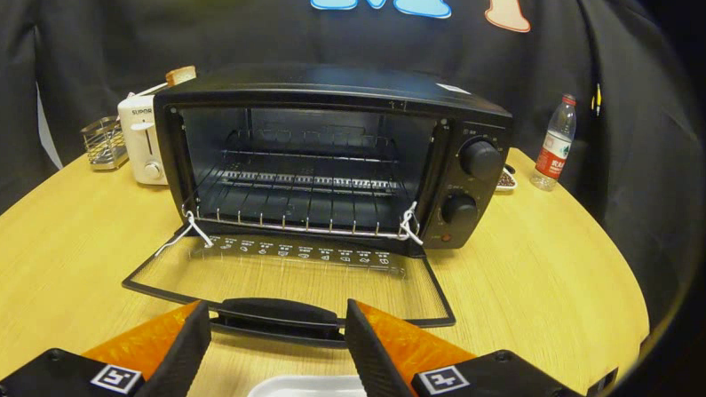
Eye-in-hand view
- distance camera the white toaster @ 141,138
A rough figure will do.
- From the viewpoint of this photo, the white toaster @ 141,138 is 30 centimetres away.
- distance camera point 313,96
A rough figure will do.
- From the viewpoint of this photo, point 313,96 is 20 centimetres away.
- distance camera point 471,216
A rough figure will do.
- From the viewpoint of this photo, point 471,216 is 27 centimetres away.
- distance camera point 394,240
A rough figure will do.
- From the viewpoint of this photo, point 394,240 is 29 centimetres away.
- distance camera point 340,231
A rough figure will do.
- From the viewpoint of this photo, point 340,231 is 28 centimetres away.
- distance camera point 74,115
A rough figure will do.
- From the viewpoint of this photo, point 74,115 is 49 centimetres away.
